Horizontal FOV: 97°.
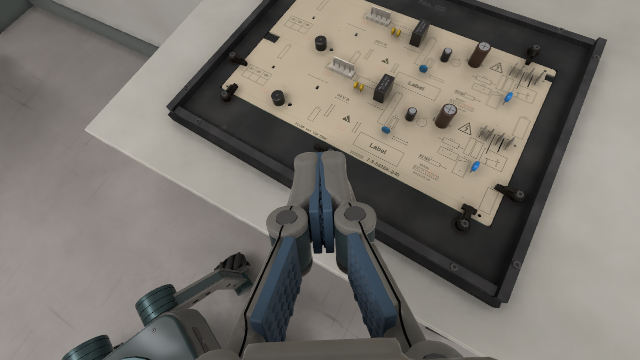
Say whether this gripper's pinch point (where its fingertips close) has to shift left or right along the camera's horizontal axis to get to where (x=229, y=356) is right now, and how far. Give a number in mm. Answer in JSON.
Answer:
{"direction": "left", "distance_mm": 21}

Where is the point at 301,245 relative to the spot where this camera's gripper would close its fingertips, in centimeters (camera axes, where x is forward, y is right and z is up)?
(-3.5, -0.7, -2.0)

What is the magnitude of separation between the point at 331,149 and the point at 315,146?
1.5 cm

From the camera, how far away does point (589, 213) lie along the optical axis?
22.9 centimetres

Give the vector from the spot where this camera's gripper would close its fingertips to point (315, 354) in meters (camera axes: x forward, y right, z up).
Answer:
(-0.080, -0.002, -0.031)

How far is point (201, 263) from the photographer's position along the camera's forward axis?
1.03m

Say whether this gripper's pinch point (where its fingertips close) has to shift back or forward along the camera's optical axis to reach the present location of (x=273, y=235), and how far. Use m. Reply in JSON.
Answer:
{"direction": "back", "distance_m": 0.039}

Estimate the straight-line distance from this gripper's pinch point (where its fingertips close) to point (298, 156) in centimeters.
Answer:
1.9

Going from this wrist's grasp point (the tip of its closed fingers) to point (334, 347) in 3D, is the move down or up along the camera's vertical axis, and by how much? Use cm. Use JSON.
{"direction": "down", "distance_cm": 3.0}

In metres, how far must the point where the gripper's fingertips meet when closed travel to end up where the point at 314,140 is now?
0.13

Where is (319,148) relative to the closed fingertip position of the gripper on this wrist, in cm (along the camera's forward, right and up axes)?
(11.3, -0.1, 3.1)

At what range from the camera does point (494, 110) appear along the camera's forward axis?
0.843ft

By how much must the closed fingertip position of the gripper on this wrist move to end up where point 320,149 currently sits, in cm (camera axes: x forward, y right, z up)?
(11.3, 0.0, 3.0)

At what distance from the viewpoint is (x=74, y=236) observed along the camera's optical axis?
1.09 meters

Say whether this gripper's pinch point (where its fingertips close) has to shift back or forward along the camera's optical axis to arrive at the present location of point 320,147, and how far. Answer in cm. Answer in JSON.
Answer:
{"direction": "forward", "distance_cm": 11.0}

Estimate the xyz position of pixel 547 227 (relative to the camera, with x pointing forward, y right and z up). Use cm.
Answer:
(22.7, 18.1, -3.8)

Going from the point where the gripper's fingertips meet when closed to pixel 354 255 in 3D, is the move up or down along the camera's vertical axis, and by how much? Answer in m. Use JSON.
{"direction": "down", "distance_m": 0.020}

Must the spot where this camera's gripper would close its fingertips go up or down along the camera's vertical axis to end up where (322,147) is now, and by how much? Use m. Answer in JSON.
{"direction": "up", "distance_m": 0.032}
